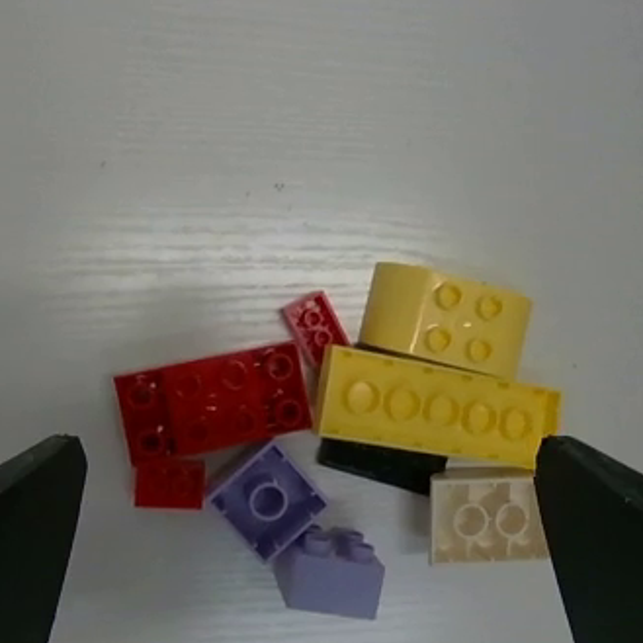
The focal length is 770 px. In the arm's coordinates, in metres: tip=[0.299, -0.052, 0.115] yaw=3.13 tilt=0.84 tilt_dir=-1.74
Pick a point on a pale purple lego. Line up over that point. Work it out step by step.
Pale purple lego: pixel (331, 573)
Where the gripper would land: (253, 392)
Offset right in the image ≈ 0.025 m
Offset up in the image ≈ -0.061 m
Image right, in the arm's axes = (cos(yaw), sin(yaw)) = (cos(3.13), sin(3.13)) = (-1.000, 0.012)
Image up, in the arm's axes = (-sin(yaw), cos(yaw)) = (-0.012, -1.000)
Move = offset right * image right + offset up * image up = 0.025 * (-1.000, 0.012) + (-0.061) * (-0.012, -1.000) = (-0.024, 0.061) m
New position = tip + move = (0.299, -0.052) + (-0.024, 0.061) = (0.275, 0.009) m
Length of the move = sqrt((-0.024)^2 + 0.061^2) = 0.066 m
Lined up before the move (within 0.02 m)? 0.066 >= 0.02, so no
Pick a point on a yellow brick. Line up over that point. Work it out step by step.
Yellow brick: pixel (378, 397)
Where the gripper would land: (253, 392)
Offset right in the image ≈ 0.043 m
Offset up in the image ≈ -0.003 m
Image right, in the arm's axes = (cos(yaw), sin(yaw)) = (cos(3.13), sin(3.13)) = (-1.000, 0.012)
Image up, in the arm's axes = (-sin(yaw), cos(yaw)) = (-0.012, -1.000)
Move = offset right * image right + offset up * image up = 0.043 * (-1.000, 0.012) + (-0.003) * (-0.012, -1.000) = (-0.043, 0.004) m
New position = tip + move = (0.299, -0.052) + (-0.043, 0.004) = (0.256, -0.048) m
Length of the move = sqrt((-0.043)^2 + 0.004^2) = 0.043 m
Lined up before the move (within 0.02 m)? 0.043 >= 0.02, so no
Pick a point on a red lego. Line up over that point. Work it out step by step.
Red lego: pixel (165, 483)
Where the gripper would land: (253, 392)
Offset right in the image ≈ -0.031 m
Offset up in the image ≈ -0.031 m
Image right, in the arm's axes = (cos(yaw), sin(yaw)) = (cos(3.13), sin(3.13)) = (-1.000, 0.012)
Image up, in the arm's axes = (-sin(yaw), cos(yaw)) = (-0.012, -1.000)
Move = offset right * image right + offset up * image up = -0.031 * (-1.000, 0.012) + (-0.031) * (-0.012, -1.000) = (0.031, 0.031) m
New position = tip + move = (0.299, -0.052) + (0.031, 0.031) = (0.330, -0.021) m
Length of the move = sqrt(0.031^2 + 0.031^2) = 0.044 m
Lined up before the move (within 0.02 m)? 0.044 >= 0.02, so no
